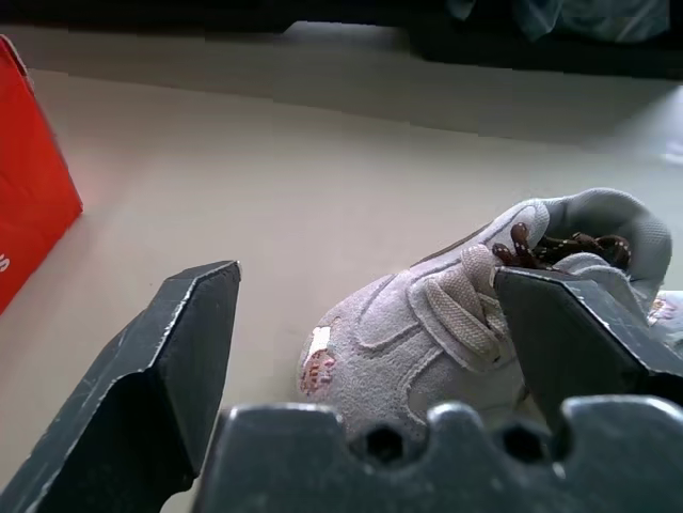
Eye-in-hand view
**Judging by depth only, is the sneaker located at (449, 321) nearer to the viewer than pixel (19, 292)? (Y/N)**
Y

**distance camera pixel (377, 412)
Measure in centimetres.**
13 centimetres

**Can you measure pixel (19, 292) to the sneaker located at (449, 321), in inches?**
7 inches

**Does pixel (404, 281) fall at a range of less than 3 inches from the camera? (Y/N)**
N

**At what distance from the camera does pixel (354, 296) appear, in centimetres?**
17 centimetres

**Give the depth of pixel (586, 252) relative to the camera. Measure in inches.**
5 inches

